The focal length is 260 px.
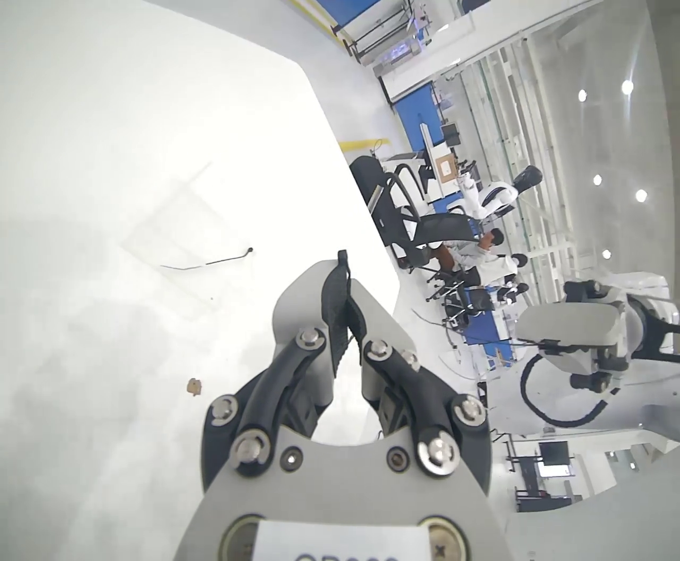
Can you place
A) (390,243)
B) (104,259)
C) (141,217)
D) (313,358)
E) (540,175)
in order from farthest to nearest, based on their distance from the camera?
(540,175)
(390,243)
(141,217)
(104,259)
(313,358)

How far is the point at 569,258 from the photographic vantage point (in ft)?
16.04

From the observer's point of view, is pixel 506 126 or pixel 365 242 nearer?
pixel 365 242

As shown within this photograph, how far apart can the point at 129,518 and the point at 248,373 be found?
0.408 feet

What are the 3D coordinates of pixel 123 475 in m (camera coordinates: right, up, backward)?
(-0.138, -0.121, -0.144)

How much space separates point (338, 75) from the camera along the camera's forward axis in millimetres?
2870

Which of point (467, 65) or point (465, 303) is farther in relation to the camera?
point (467, 65)

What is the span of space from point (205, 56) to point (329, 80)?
2.91 meters

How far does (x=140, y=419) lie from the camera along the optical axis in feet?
0.53

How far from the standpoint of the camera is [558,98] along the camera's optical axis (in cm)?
391.3

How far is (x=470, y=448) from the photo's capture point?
0.203 ft

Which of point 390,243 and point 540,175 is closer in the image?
point 390,243

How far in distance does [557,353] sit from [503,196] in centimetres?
247.6

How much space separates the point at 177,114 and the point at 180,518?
0.35m

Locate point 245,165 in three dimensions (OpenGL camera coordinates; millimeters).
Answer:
(-127, 146, -317)

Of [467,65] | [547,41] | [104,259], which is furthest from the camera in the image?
[467,65]

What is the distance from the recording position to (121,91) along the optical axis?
20.1 cm

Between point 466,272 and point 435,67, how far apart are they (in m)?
4.10

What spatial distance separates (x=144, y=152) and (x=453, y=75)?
6.19 metres

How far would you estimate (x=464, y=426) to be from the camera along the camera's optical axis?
0.07m

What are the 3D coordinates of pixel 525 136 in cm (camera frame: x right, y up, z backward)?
(332.9, 266.1, -449.5)

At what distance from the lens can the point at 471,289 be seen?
3585mm

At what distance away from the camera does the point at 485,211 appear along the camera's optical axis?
220.4cm
